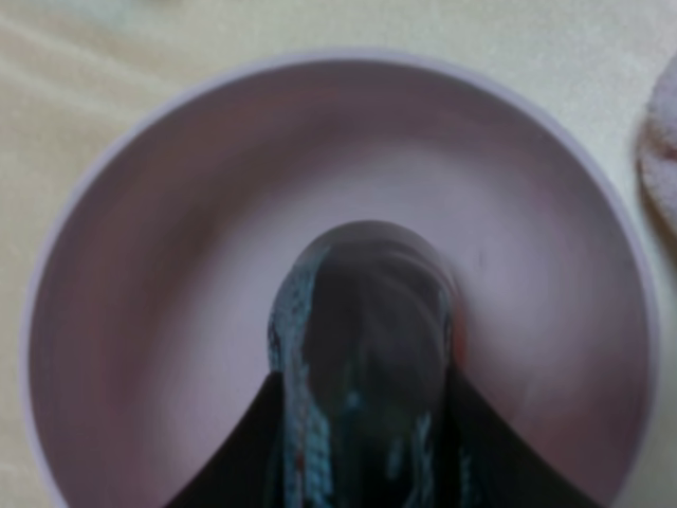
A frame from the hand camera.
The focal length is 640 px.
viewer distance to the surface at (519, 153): 17.1 centimeters.
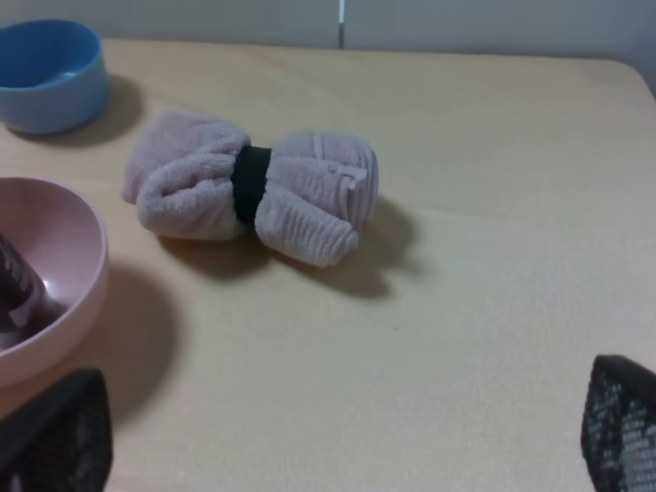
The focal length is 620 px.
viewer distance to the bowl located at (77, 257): 44.5 centimeters.
